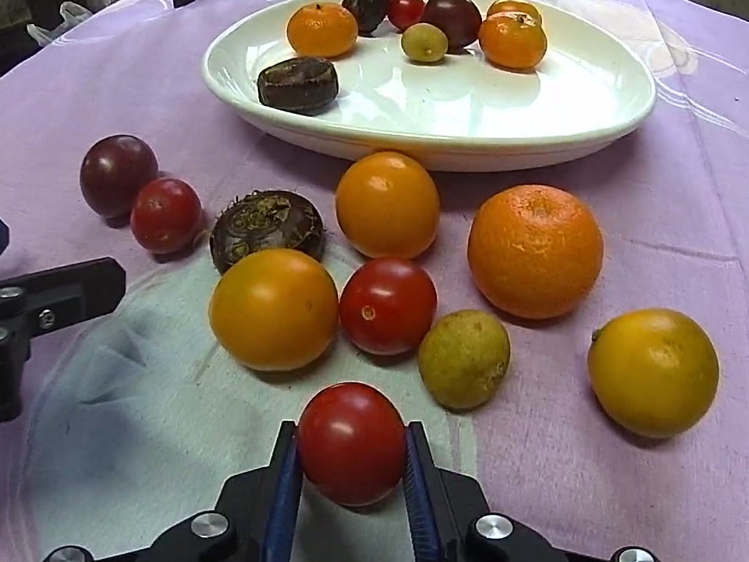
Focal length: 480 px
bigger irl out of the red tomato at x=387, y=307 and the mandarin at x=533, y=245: the mandarin
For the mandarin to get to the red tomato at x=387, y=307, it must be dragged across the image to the left.
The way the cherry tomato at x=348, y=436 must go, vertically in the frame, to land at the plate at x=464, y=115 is up.
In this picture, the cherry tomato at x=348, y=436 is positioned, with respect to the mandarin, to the left.
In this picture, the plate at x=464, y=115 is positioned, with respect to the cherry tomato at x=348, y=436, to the right.
